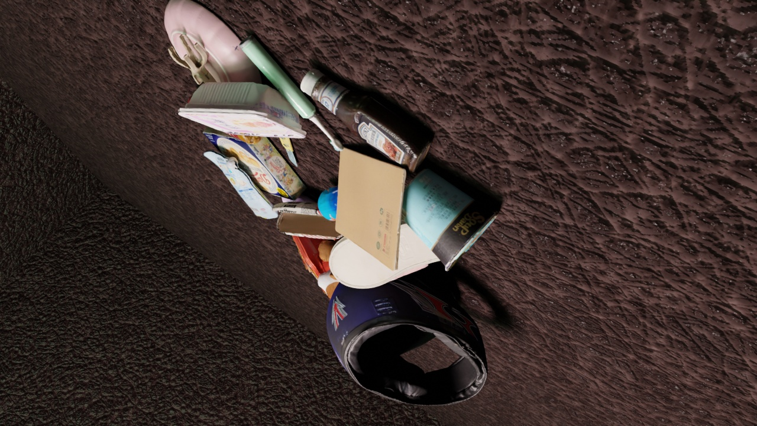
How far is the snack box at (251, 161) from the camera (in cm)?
115.5
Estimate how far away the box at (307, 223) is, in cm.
113.5
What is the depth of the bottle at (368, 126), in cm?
74.0
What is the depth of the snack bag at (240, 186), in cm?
119.8
